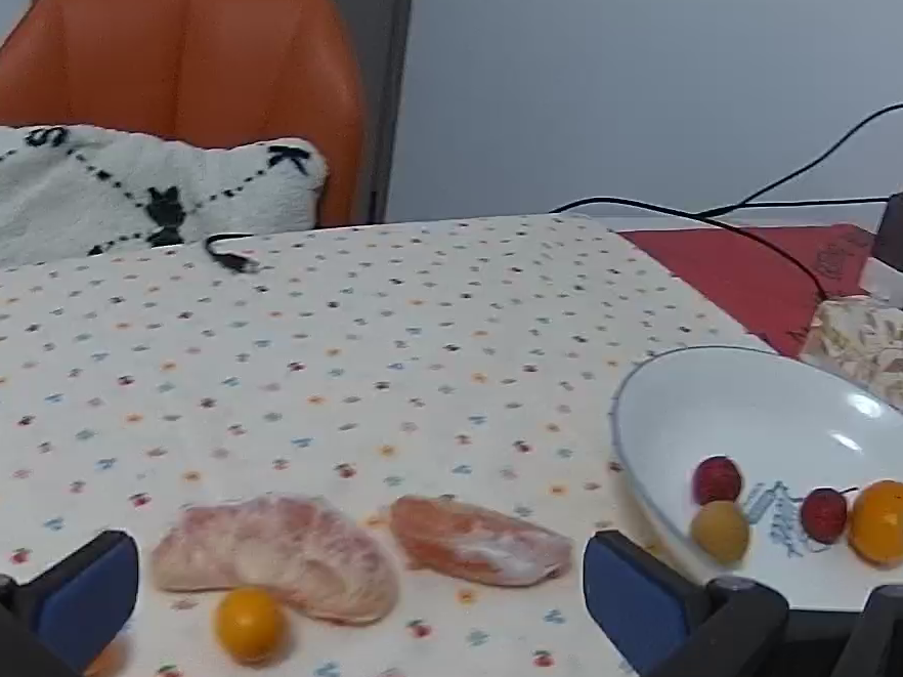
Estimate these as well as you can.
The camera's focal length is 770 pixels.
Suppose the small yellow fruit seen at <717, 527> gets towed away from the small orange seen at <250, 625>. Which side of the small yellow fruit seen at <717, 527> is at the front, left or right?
Right.
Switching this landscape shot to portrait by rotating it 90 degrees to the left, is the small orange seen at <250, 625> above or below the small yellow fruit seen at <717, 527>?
Below.
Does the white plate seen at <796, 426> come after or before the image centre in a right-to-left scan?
Before.
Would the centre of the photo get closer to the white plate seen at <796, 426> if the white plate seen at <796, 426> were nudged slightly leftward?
Yes.
